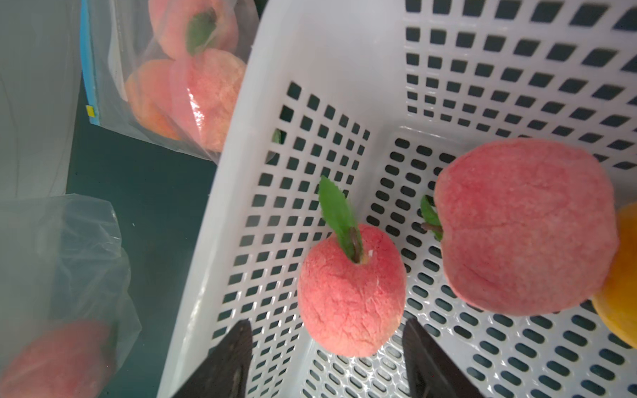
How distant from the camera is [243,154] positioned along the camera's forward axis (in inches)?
4.18

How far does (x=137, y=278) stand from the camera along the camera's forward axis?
32.7 centimetres

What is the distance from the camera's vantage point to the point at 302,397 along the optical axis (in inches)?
8.18

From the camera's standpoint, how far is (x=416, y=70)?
4.67 inches

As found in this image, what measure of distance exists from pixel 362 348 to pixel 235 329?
2.58 inches

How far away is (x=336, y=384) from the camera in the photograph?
19.4 cm

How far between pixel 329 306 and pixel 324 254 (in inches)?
0.96

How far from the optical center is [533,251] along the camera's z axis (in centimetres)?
8.3

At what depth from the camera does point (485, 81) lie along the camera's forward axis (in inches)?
4.10

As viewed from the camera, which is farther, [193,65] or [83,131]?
[83,131]

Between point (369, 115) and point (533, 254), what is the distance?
10.9 cm

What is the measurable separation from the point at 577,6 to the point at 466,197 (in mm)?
60

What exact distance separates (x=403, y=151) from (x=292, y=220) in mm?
91

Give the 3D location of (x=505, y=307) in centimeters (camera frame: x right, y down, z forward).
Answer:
(7.5, 4.1, 9.5)

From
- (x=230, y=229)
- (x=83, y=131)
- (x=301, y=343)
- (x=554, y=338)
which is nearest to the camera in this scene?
(x=230, y=229)

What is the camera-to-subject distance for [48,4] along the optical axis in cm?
35.4

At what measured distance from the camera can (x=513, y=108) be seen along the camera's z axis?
0.362 ft

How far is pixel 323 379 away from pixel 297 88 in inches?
8.13

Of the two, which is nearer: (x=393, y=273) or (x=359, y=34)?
(x=359, y=34)

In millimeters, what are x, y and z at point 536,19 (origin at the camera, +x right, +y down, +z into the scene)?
(69, -53, 73)

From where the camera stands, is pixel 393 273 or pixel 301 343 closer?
pixel 393 273

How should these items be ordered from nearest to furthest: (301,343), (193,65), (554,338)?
(554,338) < (193,65) < (301,343)

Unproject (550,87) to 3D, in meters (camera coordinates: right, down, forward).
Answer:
(0.091, -0.041, 0.092)
